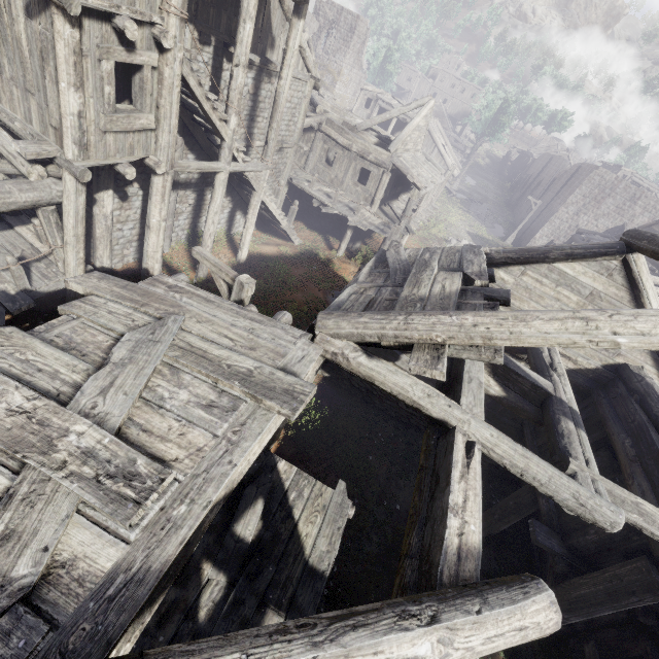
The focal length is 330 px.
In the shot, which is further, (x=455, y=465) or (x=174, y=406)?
(x=455, y=465)

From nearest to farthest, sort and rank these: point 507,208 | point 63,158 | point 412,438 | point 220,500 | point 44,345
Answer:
point 220,500 → point 44,345 → point 63,158 → point 412,438 → point 507,208

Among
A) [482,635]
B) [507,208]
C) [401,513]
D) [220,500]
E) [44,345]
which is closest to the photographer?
[482,635]

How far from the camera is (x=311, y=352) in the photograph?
446 centimetres

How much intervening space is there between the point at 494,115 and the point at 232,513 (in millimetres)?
74553

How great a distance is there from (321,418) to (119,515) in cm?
805

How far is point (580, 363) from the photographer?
8.20 meters

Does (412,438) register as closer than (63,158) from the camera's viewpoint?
No

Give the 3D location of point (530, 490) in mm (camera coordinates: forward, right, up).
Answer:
(8422, 5145, -4119)

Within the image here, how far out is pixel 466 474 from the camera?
3.95 metres

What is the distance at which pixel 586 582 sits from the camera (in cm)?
597

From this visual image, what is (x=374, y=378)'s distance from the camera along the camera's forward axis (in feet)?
15.6

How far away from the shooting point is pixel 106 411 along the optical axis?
9.78 ft

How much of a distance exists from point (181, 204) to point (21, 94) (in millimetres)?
6254

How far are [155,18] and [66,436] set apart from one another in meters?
8.70

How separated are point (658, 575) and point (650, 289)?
540 centimetres

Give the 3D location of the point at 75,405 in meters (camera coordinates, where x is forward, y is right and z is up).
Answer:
(2.95, -2.27, -0.68)

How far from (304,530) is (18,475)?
4409 millimetres

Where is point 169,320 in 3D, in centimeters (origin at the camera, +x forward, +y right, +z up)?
(416, -202, 11)

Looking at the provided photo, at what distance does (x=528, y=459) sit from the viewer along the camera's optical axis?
4527 mm

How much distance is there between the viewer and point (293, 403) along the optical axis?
136 inches

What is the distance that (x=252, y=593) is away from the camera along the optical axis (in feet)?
15.5

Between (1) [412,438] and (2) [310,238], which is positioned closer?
(1) [412,438]
